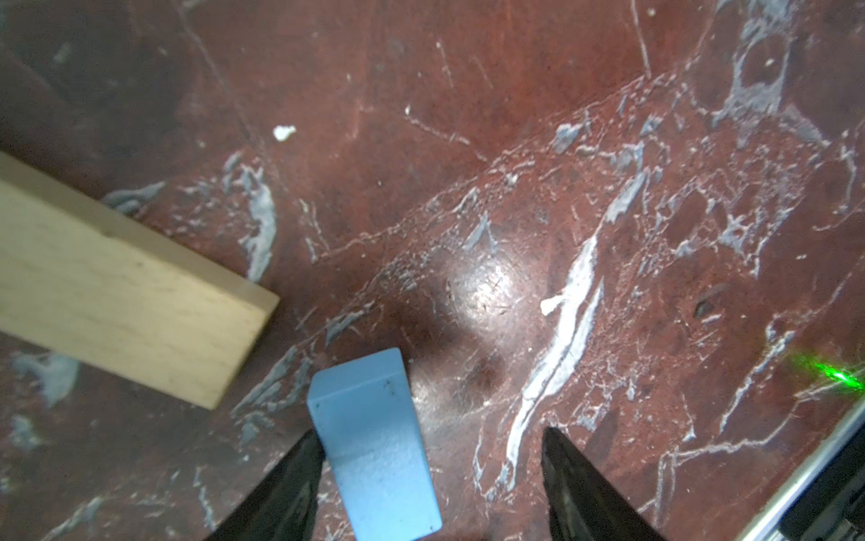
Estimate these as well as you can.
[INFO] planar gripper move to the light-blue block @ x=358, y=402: Left by 0.9 inches / up by 0.6 inches
